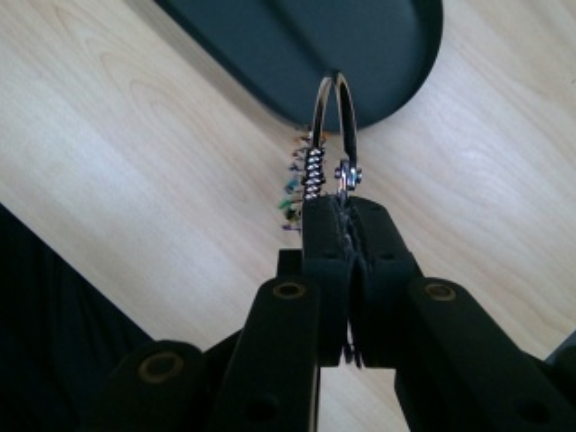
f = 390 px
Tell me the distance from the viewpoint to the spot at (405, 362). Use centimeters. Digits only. 7.4
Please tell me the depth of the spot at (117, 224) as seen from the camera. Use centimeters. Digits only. 31.6
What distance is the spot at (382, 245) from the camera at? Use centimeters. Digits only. 8.7
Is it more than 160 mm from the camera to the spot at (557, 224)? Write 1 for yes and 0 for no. 1
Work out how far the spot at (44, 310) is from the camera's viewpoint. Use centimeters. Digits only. 33.9
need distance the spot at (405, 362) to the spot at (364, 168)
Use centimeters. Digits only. 24.8
